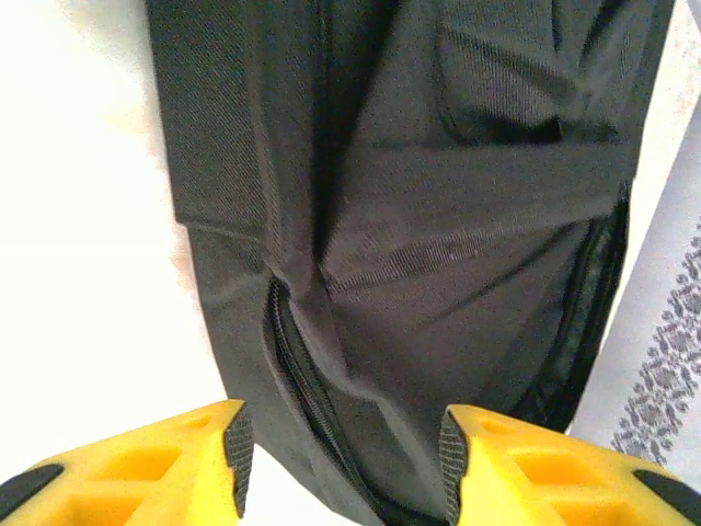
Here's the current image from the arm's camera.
[request] is point (190, 502) closer than 3 cm to the camera
Answer yes or no.
[reply] no
[request] is point (617, 445) closer than 30 cm to the camera
Answer yes or no.
[reply] no
[request] is point (665, 423) closer than 30 cm to the camera
Answer yes or no.
[reply] no
[request] is point (149, 453) closer than 20 cm to the camera
Answer yes or no.
[reply] yes
